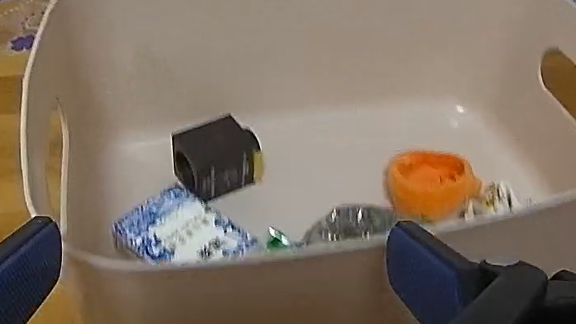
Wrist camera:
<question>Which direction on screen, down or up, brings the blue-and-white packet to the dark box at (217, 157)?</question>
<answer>Up.</answer>
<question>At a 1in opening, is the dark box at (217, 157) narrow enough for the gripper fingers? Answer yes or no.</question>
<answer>No.</answer>
